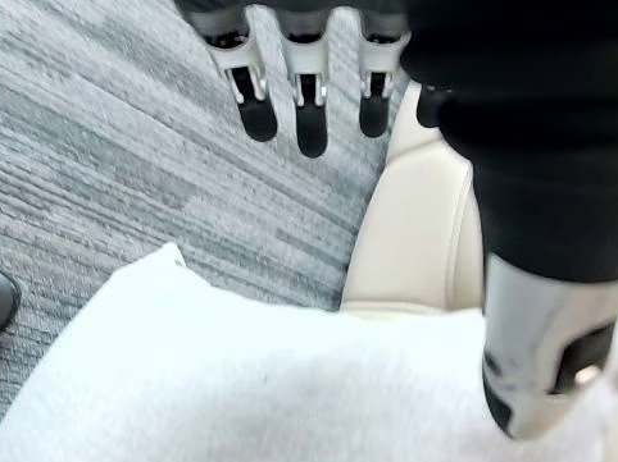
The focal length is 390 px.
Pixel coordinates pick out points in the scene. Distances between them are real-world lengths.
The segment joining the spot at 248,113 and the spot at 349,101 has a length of 40.4 centimetres.
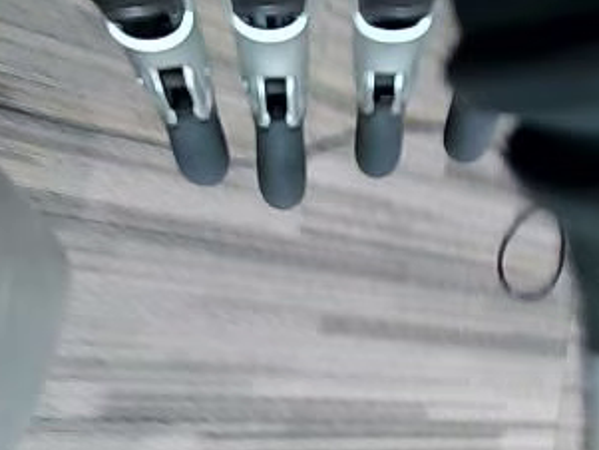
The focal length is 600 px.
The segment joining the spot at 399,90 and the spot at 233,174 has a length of 45.0 centimetres.
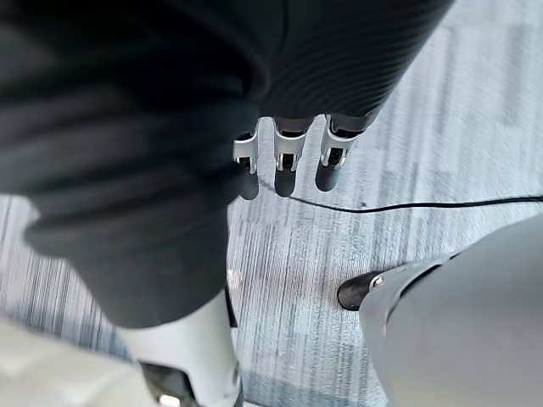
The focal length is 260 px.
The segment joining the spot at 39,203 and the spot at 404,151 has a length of 58.7 centimetres.
